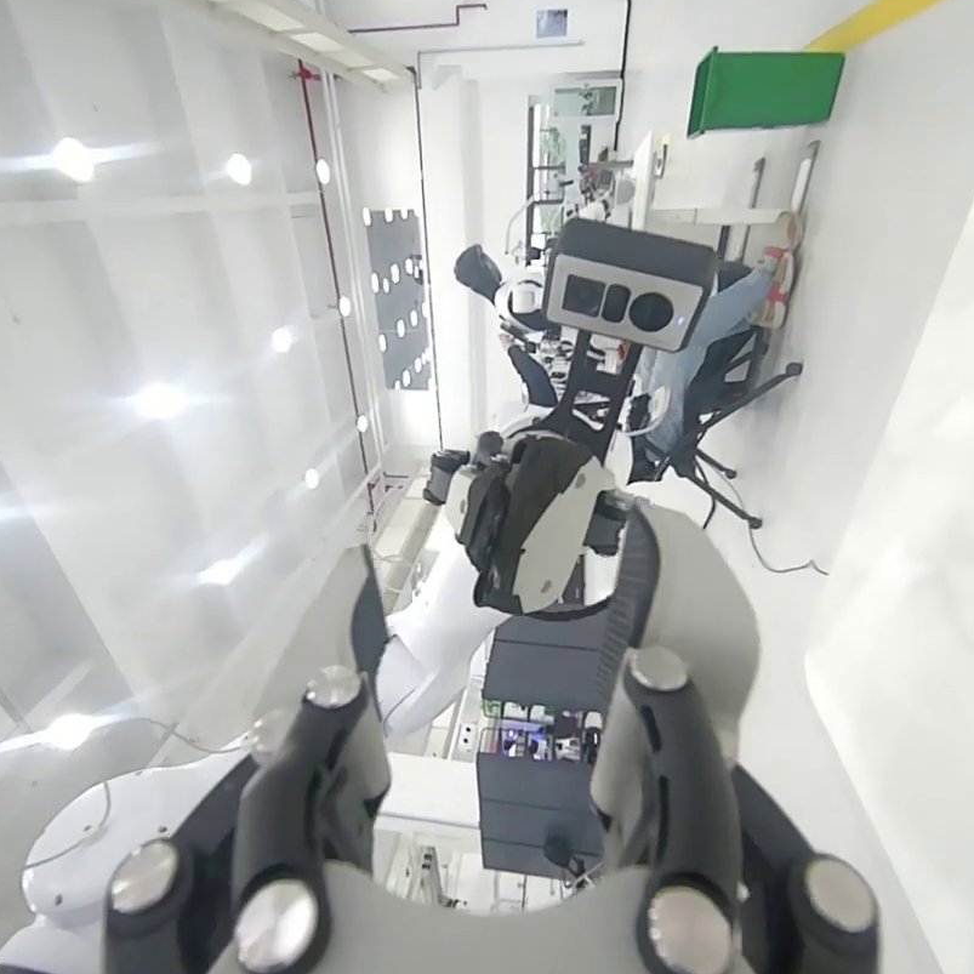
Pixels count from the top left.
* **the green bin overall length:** 0.48 m.
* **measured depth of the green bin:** 1.90 m.
